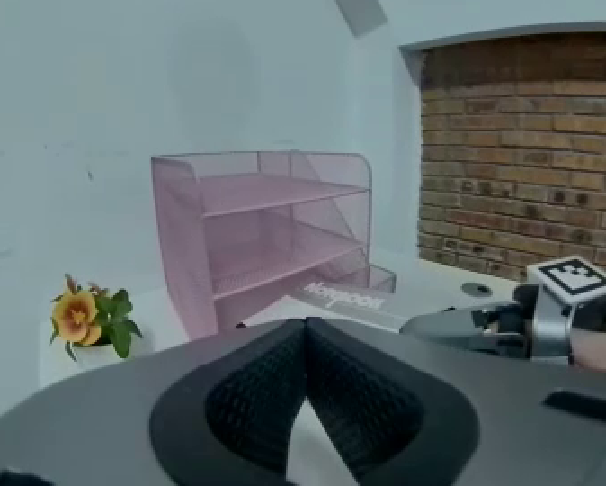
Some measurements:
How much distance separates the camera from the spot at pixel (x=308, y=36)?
64.1 cm.
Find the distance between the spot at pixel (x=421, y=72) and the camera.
82.8 cm.
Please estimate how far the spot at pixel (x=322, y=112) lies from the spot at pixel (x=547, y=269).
71.4 cm.
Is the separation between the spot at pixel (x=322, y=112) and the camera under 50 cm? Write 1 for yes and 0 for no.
0
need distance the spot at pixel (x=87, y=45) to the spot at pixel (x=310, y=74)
56.6 cm.
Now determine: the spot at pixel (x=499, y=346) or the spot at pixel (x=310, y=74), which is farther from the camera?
The spot at pixel (x=310, y=74).
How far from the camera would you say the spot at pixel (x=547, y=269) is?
19.7 cm.
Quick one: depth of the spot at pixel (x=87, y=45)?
32.2 cm.
